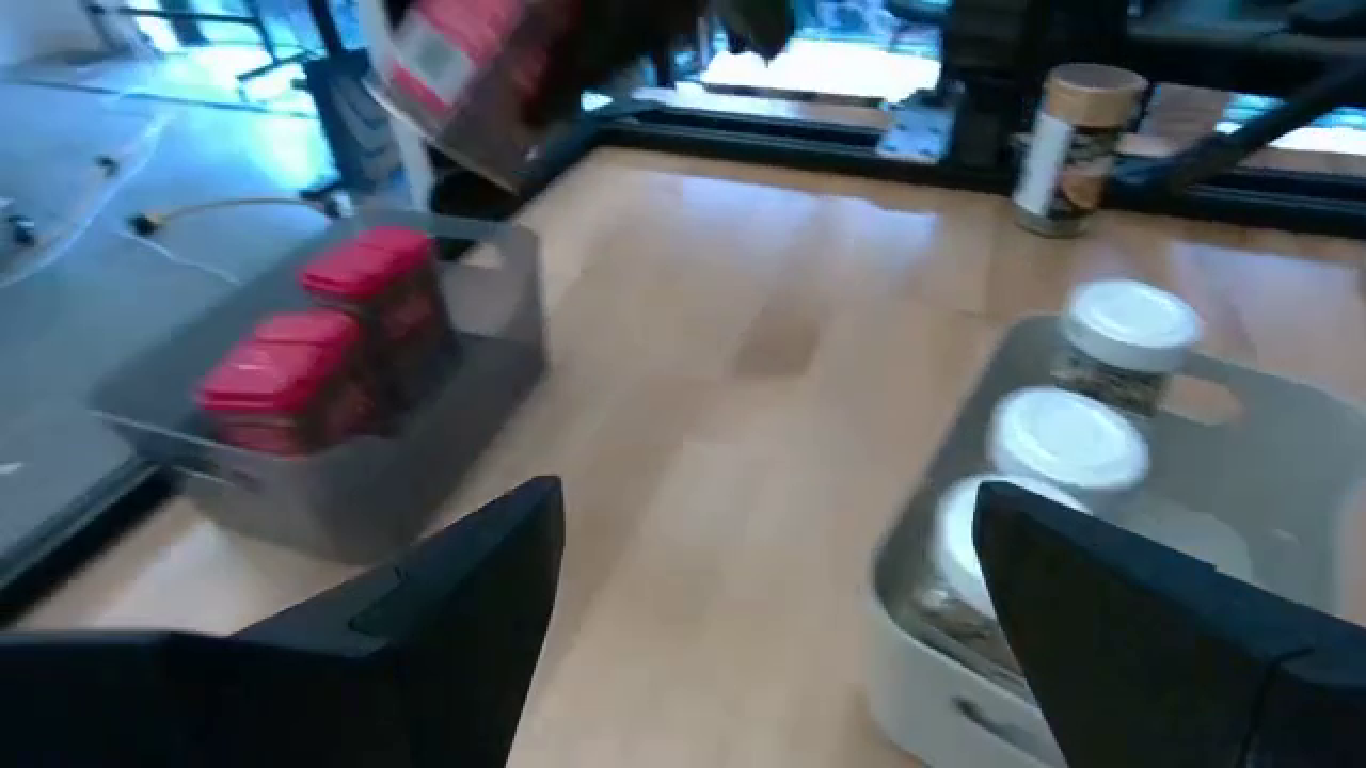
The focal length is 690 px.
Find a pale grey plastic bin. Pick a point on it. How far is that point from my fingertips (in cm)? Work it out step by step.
Where the fingertips would meet: pixel (753, 512), depth ~ 11.0 cm
Pale grey plastic bin: pixel (344, 502), depth ~ 29.3 cm
Ahead = object depth - fingertip depth = 29.3 - 11.0 = 18.3 cm
Right of the fingertips ~ -15.7 cm
Down from the fingertips ~ 2.8 cm
Straight-line distance = sqrt(ahead**2 + right**2 + down**2) = sqrt(18.3**2 + (-15.7)**2 + 2.8**2) = 24.3 cm
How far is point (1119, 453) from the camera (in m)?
0.21
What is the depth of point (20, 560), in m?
0.32
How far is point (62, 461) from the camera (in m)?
1.61
